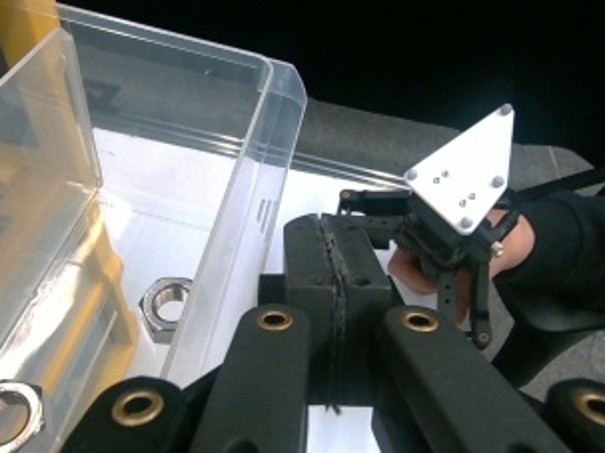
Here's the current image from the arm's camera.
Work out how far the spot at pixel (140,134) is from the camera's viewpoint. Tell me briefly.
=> Maybe 16.6 cm.
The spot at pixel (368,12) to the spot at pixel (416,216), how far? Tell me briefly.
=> About 107.4 cm apart.
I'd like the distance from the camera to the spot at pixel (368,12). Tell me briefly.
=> Around 121.1 cm.
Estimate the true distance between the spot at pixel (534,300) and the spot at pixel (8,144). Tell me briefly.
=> roughly 44.9 cm
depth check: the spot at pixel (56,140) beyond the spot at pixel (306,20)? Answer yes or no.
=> No
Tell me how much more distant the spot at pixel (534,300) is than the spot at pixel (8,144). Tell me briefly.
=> Just about 31.1 cm.
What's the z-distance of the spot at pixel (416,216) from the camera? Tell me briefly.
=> Its depth is about 31.9 cm.
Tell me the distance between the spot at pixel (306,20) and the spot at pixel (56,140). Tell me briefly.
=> It's about 122.6 cm.
